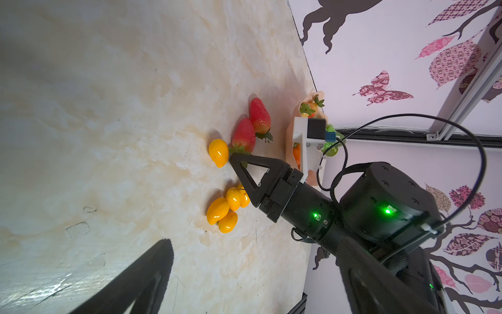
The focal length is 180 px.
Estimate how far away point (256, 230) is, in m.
0.374
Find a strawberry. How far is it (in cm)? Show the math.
Location: (243, 139)
Edge pixels: (235, 132), (255, 137)
Apparent span = √((255 - 235)² + (137 - 132)²) = 21 px
Physical span ≈ 3.4 cm
Depth = focal length × physical span / apparent span = 180 × 3.4 / 21 = 29.1 cm
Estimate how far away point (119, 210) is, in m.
0.162
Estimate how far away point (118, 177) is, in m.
0.158
